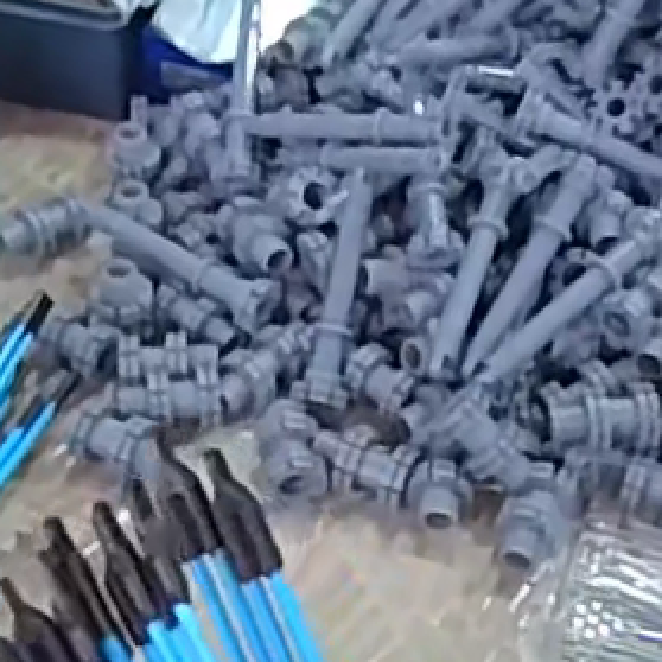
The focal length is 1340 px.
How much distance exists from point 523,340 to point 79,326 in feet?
0.563

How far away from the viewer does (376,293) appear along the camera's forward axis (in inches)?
20.81

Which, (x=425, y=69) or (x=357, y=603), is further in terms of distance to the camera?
(x=425, y=69)

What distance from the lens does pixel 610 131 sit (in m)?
0.528

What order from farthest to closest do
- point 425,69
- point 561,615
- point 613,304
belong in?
point 425,69 → point 613,304 → point 561,615

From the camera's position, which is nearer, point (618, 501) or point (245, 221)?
point (618, 501)

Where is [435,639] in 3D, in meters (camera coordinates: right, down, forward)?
(0.035, 0.104, 0.457)

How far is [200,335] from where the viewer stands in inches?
20.91

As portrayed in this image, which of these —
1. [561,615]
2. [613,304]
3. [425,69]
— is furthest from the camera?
[425,69]

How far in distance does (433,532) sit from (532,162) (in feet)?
0.491

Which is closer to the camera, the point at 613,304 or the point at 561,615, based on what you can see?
the point at 561,615

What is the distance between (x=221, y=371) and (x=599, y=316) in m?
0.144

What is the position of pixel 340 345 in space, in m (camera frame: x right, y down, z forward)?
(0.004, 0.005, 0.521)

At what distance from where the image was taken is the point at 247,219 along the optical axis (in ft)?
1.804

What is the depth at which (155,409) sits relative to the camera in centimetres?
50.1

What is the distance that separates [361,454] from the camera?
48.7 centimetres

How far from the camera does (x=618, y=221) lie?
1.695 feet

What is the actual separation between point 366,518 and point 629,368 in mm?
114

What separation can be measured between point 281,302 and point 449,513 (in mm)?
118

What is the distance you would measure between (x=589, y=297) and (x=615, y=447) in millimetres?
59

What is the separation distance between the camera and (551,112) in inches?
20.76

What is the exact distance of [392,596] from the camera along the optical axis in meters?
0.469

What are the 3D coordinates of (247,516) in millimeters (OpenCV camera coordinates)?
(-14, 32, 232)
